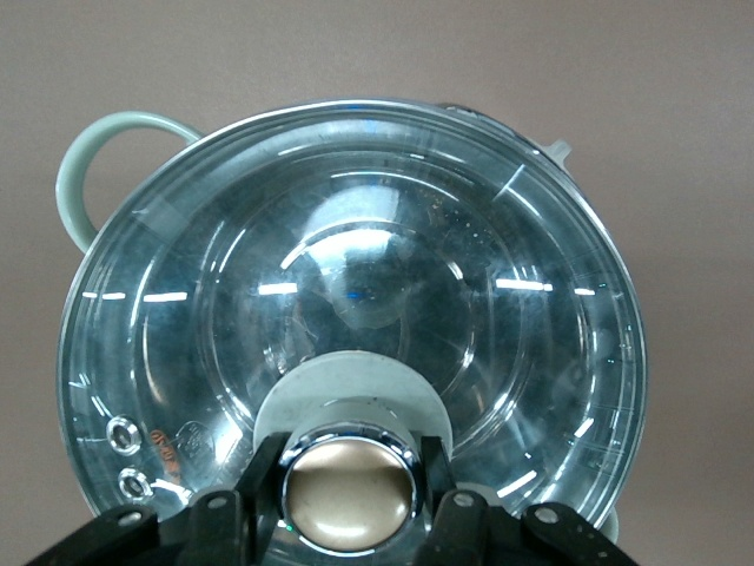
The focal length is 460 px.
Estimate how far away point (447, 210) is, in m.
0.20
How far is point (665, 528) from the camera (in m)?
0.36
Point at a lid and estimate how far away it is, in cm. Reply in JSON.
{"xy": [409, 232], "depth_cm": 20.6}
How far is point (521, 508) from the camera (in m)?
0.21
